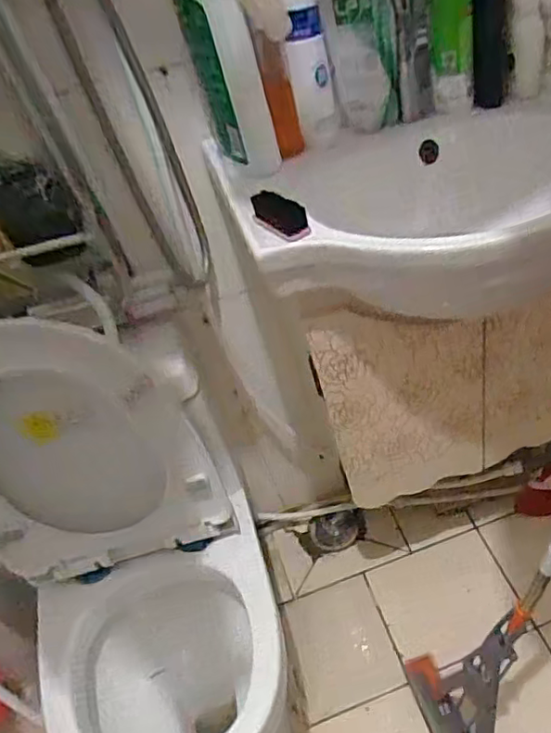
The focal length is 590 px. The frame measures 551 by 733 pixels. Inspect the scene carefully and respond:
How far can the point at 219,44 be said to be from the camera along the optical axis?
0.862 metres

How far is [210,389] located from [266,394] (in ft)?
0.387

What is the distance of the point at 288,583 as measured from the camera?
4.763ft

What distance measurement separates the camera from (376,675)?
1.168 m

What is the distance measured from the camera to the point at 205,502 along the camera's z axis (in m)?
1.001

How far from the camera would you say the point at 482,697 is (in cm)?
88.1

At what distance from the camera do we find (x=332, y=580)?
1435 mm

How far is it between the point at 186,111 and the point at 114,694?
0.913 meters

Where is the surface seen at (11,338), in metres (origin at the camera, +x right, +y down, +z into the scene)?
(-0.300, -0.008, 0.862)

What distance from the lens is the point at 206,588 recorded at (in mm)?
1093

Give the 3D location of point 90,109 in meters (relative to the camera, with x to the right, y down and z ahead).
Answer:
(-0.211, -0.303, 0.976)

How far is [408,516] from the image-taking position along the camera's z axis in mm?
1450

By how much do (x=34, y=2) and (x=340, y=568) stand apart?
3.754 ft

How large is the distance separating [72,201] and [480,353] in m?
0.617

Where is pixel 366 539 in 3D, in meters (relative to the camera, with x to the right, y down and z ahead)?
(0.238, 0.459, 1.459)

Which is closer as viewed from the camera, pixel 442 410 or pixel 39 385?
pixel 39 385

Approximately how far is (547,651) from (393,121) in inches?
41.38

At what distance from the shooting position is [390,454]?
3.364ft

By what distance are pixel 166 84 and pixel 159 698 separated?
0.949 m
